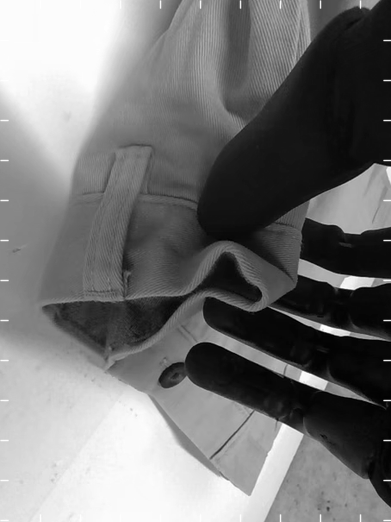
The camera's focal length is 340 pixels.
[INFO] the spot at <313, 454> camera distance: 60.0 cm.
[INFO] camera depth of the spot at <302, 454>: 60.5 cm.
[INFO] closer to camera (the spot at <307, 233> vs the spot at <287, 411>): The spot at <287, 411>.
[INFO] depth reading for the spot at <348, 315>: 13.9 cm.
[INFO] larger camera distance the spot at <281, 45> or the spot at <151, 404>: The spot at <151, 404>.
